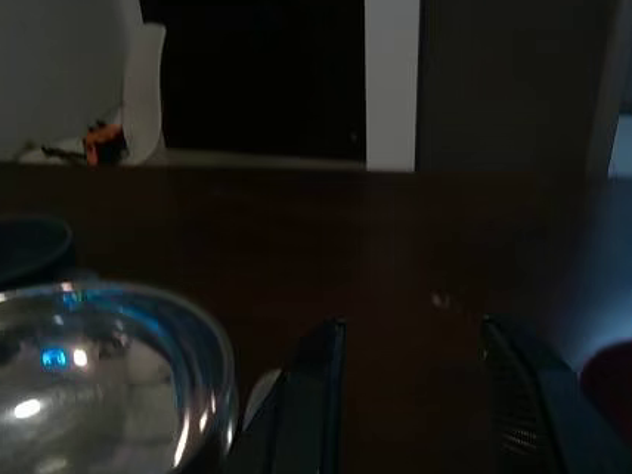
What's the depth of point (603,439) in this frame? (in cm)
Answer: 7.2 cm.
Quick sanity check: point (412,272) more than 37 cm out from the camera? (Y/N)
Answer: Y.
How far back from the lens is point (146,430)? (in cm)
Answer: 28.6 cm.
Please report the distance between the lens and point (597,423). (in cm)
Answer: 7.4 cm.
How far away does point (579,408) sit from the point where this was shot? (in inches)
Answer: 3.0 in.
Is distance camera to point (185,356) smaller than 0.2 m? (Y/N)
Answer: N.
